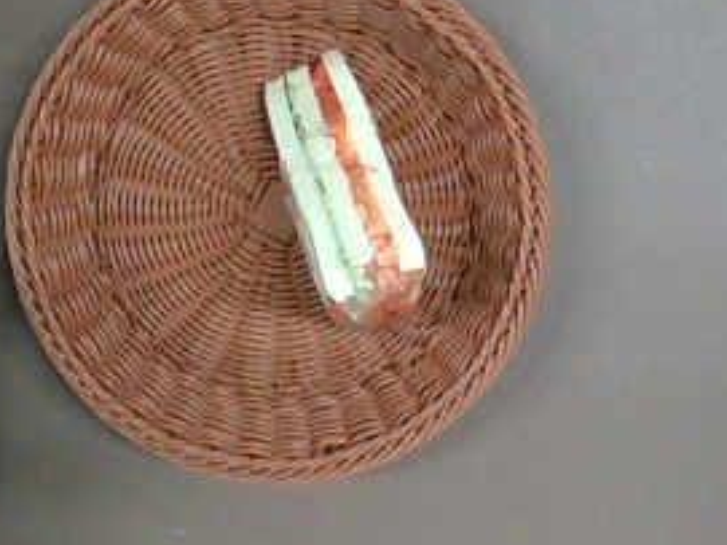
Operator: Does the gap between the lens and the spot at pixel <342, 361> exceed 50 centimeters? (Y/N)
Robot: Y.
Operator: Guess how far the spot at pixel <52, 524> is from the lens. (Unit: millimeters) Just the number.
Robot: 635
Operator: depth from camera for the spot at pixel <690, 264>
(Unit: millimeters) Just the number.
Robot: 610
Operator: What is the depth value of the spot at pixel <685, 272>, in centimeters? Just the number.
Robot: 61.1
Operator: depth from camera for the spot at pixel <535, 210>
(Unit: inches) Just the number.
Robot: 21.8
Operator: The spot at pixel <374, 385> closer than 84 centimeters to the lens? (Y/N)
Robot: Y.
